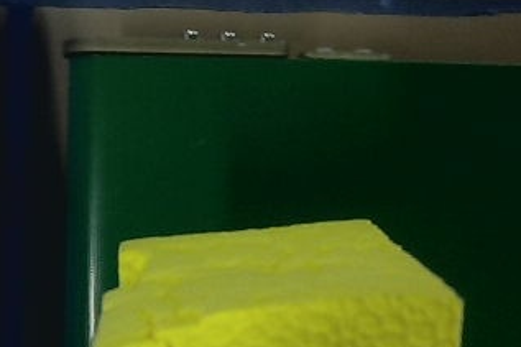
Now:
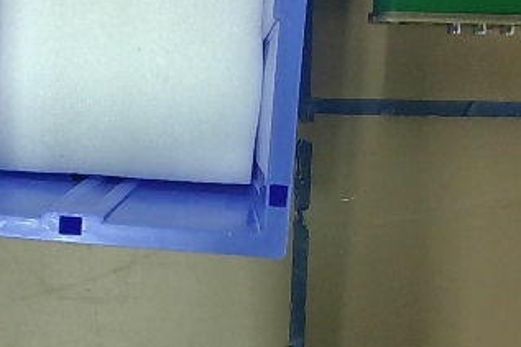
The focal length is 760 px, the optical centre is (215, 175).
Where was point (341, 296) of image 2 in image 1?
out of view
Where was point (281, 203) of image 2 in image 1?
out of view
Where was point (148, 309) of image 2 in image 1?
out of view
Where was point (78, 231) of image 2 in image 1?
out of view
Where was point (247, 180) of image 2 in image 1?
out of view
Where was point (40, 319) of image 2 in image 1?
out of view
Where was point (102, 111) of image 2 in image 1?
out of view
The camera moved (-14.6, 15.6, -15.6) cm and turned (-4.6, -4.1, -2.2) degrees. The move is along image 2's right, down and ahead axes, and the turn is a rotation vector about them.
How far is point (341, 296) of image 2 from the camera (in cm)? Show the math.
Same point in image 1: out of view, so can't triangulate
Estimated depth ≈ 49.8 cm
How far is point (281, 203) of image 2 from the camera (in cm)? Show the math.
Same point in image 1: out of view, so can't triangulate
Estimated depth ≈ 35.5 cm
